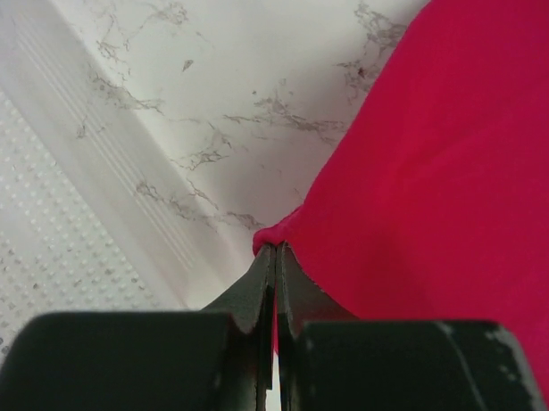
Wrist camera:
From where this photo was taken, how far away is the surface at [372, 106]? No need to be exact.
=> Roughly 10 in.
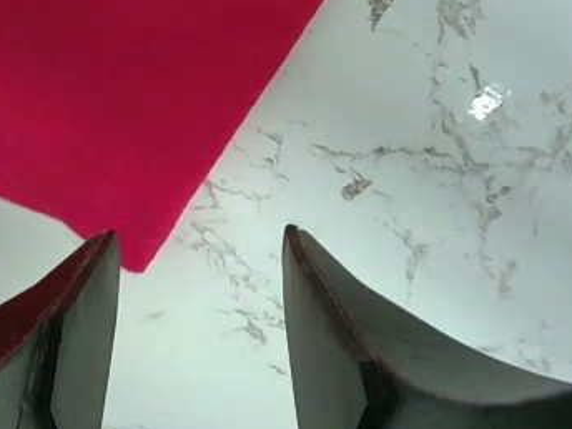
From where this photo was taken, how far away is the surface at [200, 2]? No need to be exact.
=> Roughly 7 in.
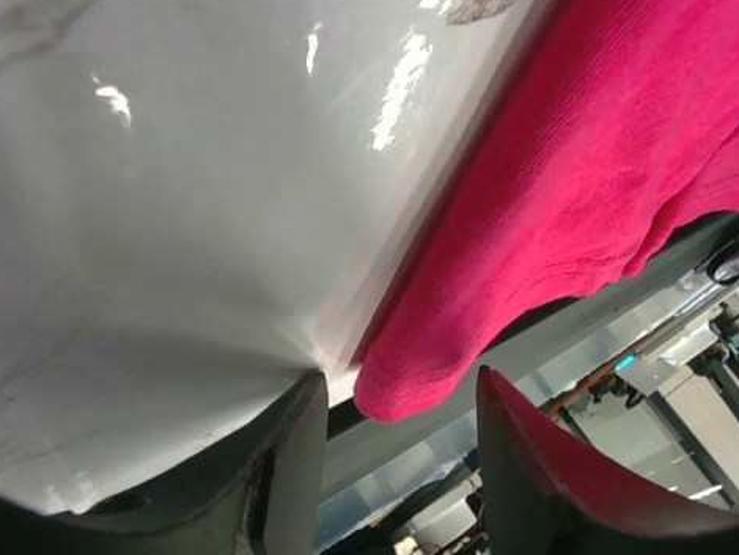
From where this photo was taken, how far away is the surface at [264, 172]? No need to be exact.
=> Roughly 3 in.
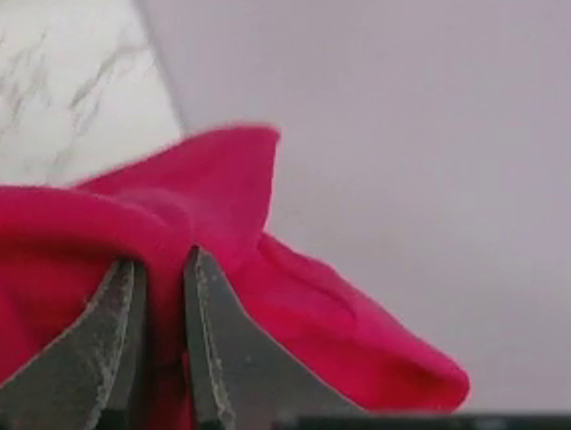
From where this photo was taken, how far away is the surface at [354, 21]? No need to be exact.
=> Roughly 20 in.
